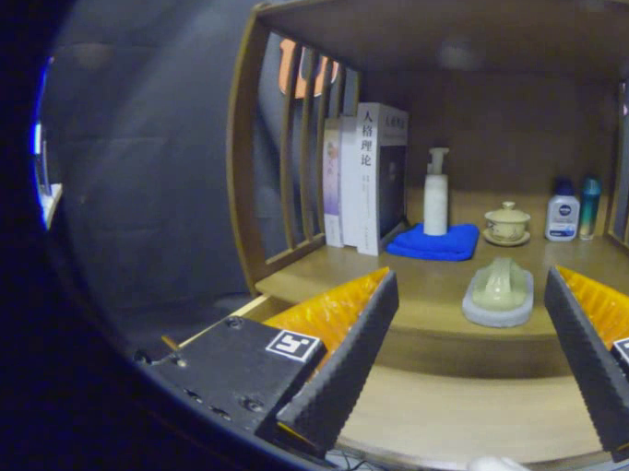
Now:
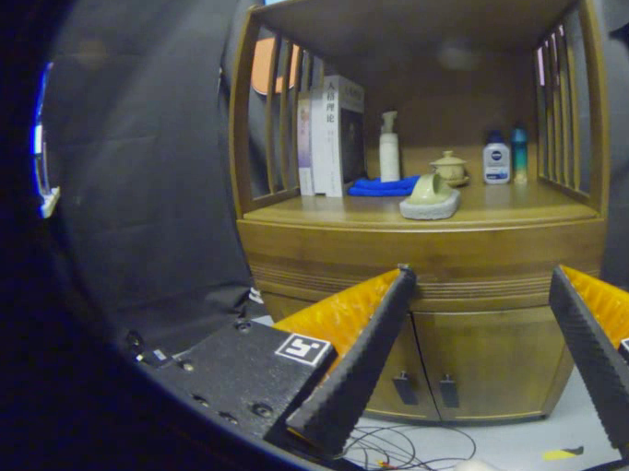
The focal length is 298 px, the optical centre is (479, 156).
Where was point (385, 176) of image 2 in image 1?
[429, 226]
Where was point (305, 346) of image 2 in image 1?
on the gripper
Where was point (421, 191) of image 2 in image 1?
[490, 291]
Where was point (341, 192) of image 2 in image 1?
[377, 249]
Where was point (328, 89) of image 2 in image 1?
[364, 121]
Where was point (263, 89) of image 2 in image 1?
[286, 90]
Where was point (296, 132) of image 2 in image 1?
[322, 167]
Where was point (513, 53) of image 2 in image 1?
[585, 82]
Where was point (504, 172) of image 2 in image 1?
[571, 229]
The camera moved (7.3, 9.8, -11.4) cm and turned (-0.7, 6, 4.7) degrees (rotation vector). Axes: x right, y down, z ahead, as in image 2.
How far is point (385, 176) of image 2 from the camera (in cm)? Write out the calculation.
Match in image 1: (429, 226)
Lens distortion: too large to triangulate
Depth ≈ 63.2 cm
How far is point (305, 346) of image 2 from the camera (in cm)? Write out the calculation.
Match in image 1: it moves with the camera, so can't triangulate
Depth ≈ 5.9 cm
